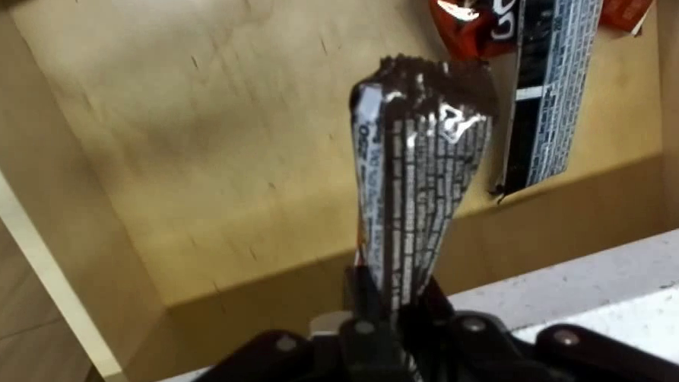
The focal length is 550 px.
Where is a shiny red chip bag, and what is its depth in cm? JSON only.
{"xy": [473, 1], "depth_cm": 26.6}
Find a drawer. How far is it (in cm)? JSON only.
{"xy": [134, 94], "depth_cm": 33.0}
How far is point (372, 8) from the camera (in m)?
0.308
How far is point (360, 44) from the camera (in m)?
0.317
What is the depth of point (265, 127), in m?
0.339
